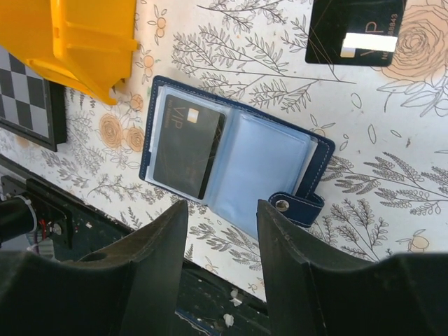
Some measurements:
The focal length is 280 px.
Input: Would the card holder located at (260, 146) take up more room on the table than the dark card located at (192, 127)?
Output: yes
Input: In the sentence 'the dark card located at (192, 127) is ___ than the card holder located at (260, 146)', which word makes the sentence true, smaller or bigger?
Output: smaller
